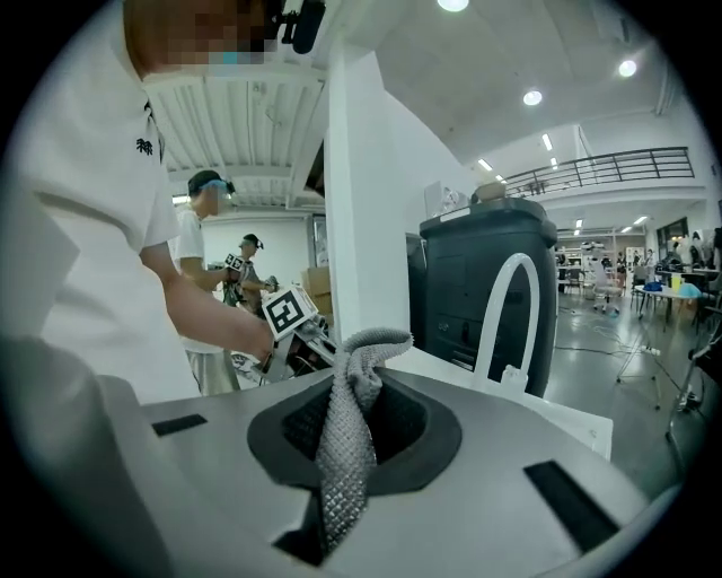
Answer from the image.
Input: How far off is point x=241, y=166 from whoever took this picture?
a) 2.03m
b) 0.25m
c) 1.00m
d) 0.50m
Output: a
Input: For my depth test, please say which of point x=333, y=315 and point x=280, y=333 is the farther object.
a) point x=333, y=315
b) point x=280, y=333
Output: a
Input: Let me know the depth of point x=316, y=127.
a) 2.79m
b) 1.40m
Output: b
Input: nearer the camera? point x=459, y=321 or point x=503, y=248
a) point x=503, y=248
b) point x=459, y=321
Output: a
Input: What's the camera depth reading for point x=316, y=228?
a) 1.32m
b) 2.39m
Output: b
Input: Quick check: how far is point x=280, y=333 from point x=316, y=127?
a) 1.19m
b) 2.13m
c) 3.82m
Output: b
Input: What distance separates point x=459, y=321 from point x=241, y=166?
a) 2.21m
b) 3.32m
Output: b
